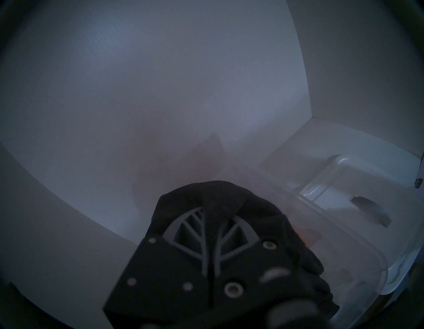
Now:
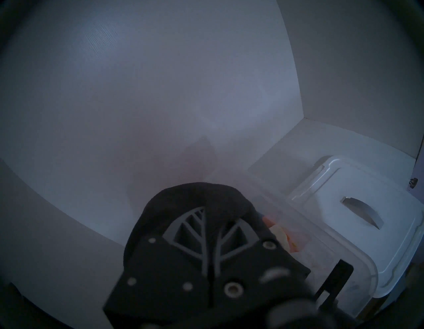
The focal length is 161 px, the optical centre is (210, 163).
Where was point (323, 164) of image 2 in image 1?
[332, 163]
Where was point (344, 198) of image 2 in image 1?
[353, 197]
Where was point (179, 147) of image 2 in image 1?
[190, 145]
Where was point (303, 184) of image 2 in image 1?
[312, 183]
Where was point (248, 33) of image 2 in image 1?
[258, 32]
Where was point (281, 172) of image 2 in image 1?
[290, 171]
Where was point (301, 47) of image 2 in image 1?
[310, 46]
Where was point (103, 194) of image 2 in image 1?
[114, 190]
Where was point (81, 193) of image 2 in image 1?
[93, 190]
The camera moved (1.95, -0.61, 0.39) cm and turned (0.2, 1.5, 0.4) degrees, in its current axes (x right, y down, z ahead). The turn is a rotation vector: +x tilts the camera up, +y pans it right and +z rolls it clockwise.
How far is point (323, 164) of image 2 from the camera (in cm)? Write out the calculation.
Match in image 1: (332, 163)
Lens distortion: too large to triangulate
Depth by eye ≈ 53.6 cm
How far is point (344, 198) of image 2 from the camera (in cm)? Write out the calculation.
Match in image 1: (353, 197)
Lens distortion: too large to triangulate
Depth by eye ≈ 42.7 cm
